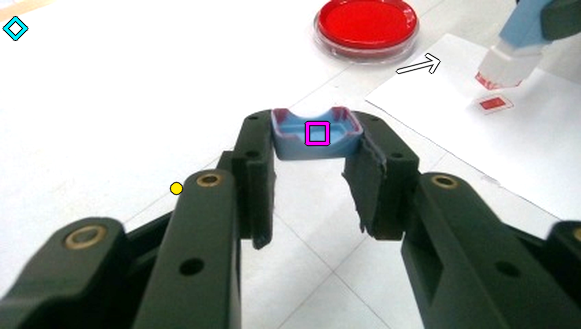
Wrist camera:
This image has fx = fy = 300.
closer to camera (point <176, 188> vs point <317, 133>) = point <317, 133>
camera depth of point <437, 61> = 21.7 cm
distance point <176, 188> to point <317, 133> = 11.5 cm
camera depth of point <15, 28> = 28.2 cm
